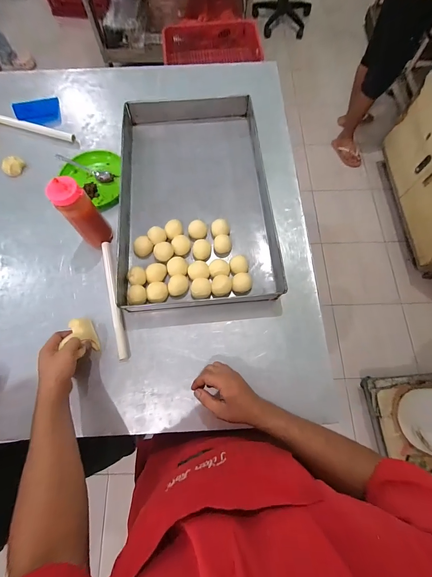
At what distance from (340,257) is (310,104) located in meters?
1.207

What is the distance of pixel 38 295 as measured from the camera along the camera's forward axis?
0.610 metres

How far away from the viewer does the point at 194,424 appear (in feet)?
1.742

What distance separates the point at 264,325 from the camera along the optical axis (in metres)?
0.575

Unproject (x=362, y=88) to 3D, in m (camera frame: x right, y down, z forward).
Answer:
(0.838, -1.144, 1.489)

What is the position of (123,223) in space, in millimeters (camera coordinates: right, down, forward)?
(-222, -156, 626)

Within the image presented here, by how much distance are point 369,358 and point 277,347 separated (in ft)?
3.496

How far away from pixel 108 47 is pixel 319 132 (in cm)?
156.1

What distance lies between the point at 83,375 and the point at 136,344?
0.411 ft

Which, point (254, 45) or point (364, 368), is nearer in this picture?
point (364, 368)

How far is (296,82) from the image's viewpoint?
2.038m

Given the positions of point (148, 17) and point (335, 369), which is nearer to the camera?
point (335, 369)

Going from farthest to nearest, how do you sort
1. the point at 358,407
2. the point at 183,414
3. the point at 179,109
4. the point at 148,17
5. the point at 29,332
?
the point at 148,17 > the point at 358,407 > the point at 179,109 > the point at 29,332 > the point at 183,414

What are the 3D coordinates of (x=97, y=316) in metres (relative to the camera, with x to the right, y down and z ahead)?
(-0.268, 0.063, 0.588)

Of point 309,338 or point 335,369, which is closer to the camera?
point 309,338

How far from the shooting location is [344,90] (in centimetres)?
189.5

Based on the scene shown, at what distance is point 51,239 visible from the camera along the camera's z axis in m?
0.662

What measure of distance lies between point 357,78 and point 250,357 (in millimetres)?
1879

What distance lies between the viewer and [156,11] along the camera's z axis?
5.642 ft

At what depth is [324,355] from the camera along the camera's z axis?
56.6 cm

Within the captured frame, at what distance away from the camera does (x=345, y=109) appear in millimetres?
1807

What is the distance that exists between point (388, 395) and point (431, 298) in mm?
654

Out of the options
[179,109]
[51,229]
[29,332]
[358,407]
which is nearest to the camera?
[29,332]
